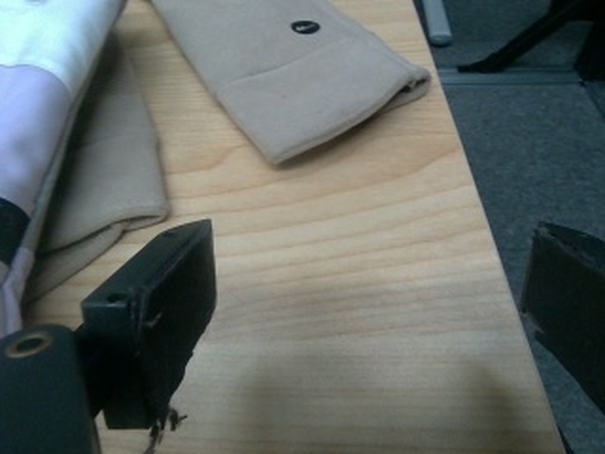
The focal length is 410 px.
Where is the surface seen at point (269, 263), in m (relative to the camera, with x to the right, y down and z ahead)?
(-0.011, 0.012, 0.137)

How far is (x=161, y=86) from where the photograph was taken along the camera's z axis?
0.208m

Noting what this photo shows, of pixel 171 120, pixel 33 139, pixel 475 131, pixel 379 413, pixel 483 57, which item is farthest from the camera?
pixel 483 57

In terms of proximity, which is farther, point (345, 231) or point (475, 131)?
point (475, 131)

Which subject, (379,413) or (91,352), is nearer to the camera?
(91,352)

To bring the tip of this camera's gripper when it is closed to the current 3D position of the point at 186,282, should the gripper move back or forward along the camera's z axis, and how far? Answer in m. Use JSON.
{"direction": "back", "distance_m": 0.030}

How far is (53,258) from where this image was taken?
14.3cm

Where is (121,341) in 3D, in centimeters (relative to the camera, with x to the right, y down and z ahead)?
(-2.8, 1.8, 6.6)

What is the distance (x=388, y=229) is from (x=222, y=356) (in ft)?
0.222

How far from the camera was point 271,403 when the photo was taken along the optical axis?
110mm

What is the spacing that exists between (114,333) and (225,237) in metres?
0.082

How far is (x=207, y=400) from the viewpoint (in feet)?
0.369

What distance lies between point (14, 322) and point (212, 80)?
0.422 feet

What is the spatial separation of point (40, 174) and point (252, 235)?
0.066 metres

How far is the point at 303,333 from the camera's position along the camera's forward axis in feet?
0.397

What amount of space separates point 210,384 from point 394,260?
0.220 feet

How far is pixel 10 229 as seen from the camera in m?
0.114

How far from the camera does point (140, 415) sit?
0.070 metres

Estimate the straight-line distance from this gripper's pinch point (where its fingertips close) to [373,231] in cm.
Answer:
3.2

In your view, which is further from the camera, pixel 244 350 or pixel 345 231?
pixel 345 231

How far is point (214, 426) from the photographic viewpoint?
108mm

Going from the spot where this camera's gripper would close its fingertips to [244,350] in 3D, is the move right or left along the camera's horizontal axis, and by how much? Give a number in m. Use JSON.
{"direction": "left", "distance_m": 0.032}

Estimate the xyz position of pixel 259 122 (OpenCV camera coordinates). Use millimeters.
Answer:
(-17, -43, 169)

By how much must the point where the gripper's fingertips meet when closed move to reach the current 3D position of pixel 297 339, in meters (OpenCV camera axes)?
(-0.017, 0.026, 0.009)

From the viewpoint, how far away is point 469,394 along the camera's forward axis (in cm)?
10.6

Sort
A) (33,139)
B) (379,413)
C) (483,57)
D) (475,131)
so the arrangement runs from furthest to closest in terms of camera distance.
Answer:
1. (483,57)
2. (475,131)
3. (33,139)
4. (379,413)

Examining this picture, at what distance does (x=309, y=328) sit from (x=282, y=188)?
0.190 ft
